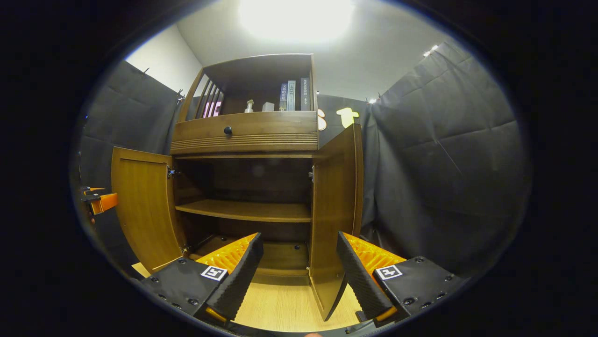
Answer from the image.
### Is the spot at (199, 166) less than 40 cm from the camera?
No.

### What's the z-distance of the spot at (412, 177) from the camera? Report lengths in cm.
71.1 cm.

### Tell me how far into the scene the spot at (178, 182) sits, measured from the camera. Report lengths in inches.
17.9 in.

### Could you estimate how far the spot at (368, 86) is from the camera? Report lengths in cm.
125.4 cm.

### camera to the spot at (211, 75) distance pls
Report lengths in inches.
21.8 in.

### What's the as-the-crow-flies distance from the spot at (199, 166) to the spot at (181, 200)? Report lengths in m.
0.223 m.

